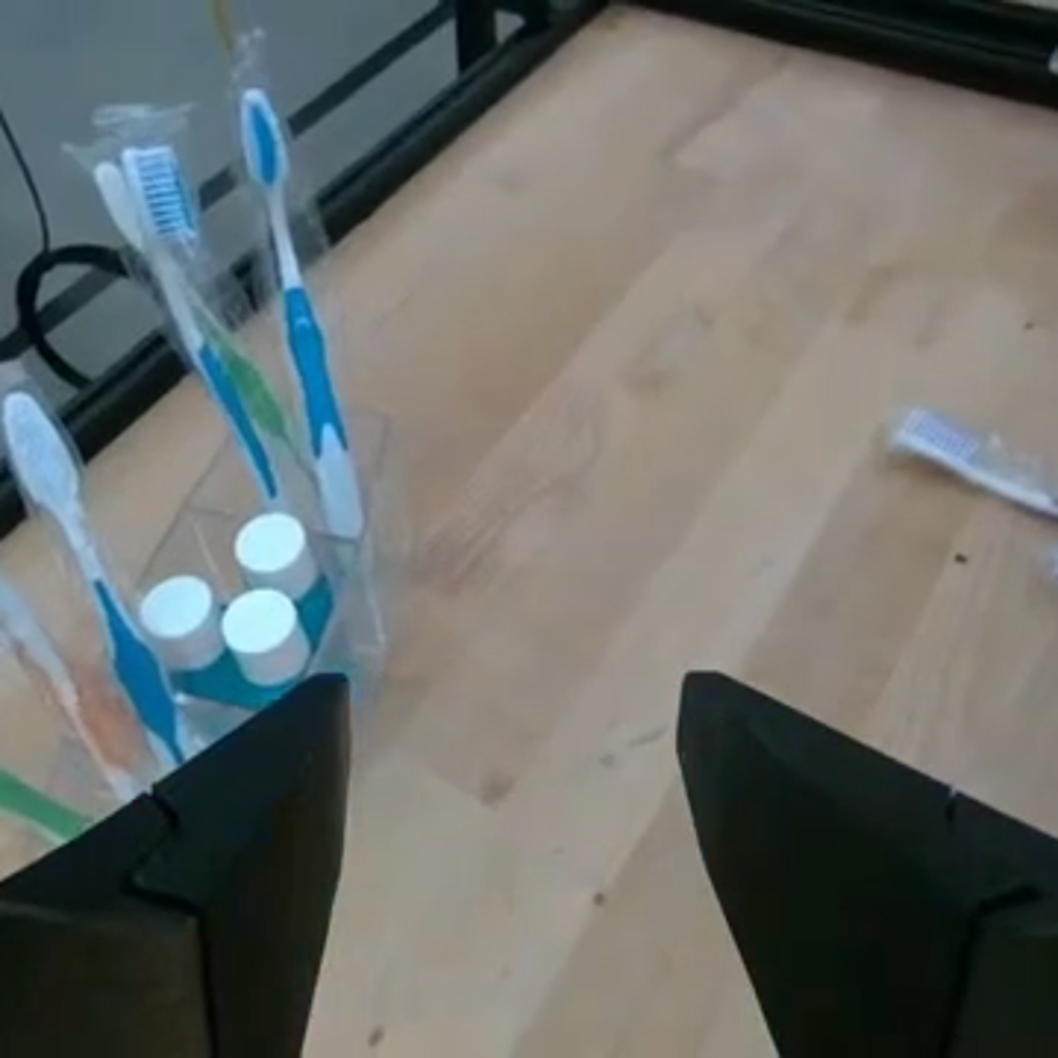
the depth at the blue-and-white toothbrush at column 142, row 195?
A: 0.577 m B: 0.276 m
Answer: B: 0.276 m
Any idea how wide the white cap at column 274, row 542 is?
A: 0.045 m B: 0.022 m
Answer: B: 0.022 m
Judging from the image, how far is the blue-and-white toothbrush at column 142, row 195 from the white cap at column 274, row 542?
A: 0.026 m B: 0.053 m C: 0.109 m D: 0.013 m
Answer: C: 0.109 m
